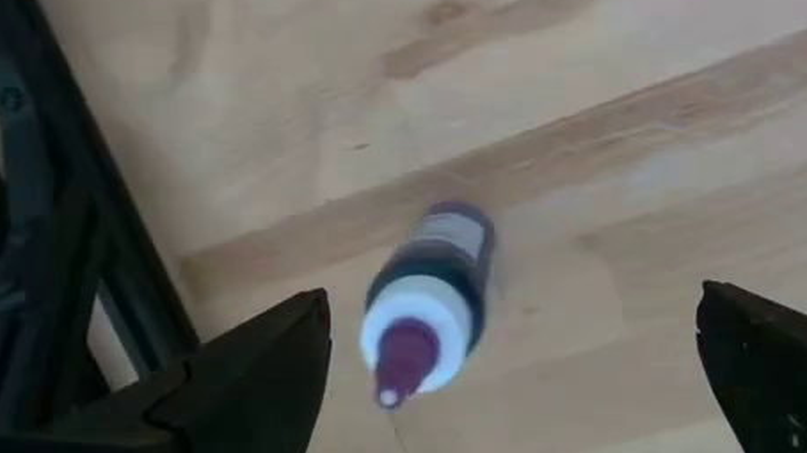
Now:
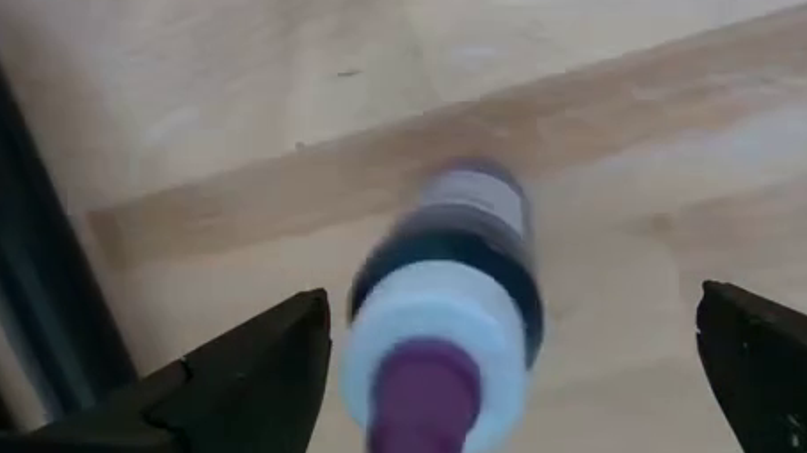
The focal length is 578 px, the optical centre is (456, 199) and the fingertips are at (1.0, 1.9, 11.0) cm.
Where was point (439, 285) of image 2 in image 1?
[416, 287]
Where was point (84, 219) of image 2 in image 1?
[175, 263]
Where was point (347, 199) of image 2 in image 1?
[363, 237]
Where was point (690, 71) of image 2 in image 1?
[600, 130]
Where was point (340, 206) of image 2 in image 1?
[358, 242]
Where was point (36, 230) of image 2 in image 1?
[144, 276]
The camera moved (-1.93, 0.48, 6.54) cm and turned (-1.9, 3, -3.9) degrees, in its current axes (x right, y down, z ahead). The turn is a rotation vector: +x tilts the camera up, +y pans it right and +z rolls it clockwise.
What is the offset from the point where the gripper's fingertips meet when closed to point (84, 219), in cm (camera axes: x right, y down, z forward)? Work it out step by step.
In image 1: (175, 263)
Lens distortion: small
Corrected for the turn = (175, 263) rotated by (1.9, -3, 3.9) degrees = (134, 224)
Parallax in x = 134 - 84 = 50 px
Pixels from centre = 134 - 456 = -322 px
Depth = (focal length * move right - pixels from centre * move ahead) / parallax = (578 * (-1.93) - (-322) * 6.54) / 50 = (-1115.54 - (-2105.88)) / 50 = 990.34 / 50 = 19.8 cm
Right of the camera: about -12.9 cm
Down from the camera: about 0.7 cm
From the fingertips = (right, down, depth) - fingertips = (-12.9, 0.7, 19.8) - (1.0, 1.9, 11.0) = (-13.9, -1.2, 8.8) cm
Between the fingers? no
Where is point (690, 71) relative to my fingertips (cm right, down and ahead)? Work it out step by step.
In image 1: (600, 130)
Lens distortion: small
Corrected for the turn = (600, 130) rotated by (1.9, -3, 3.9) degrees = (574, 120)
Parallax in x = 574 - 690 = -116 px
Pixels from centre = 574 - 456 = 118 px
Depth = (focal length * move right - pixels from centre * move ahead) / parallax = (578 * (-1.93) - 118 * 6.54) / (-116) = (-1115.54 - 771.72) / (-116) = -1887.26 / (-116) = 16.3 cm
Right of the camera = (x - centre x) * depth / focal length = (690 - 456) * 16.3 / 578 = 6.6 cm
Down from the camera = (y - centre y) * depth / focal length = (71 - 199) * 16.3 / 578 = -3.6 cm
From the fingertips = (right, down, depth) - fingertips = (6.6, -3.6, 16.3) - (1.0, 1.9, 11.0) = (5.6, -5.5, 5.3) cm
Between the fingers? no
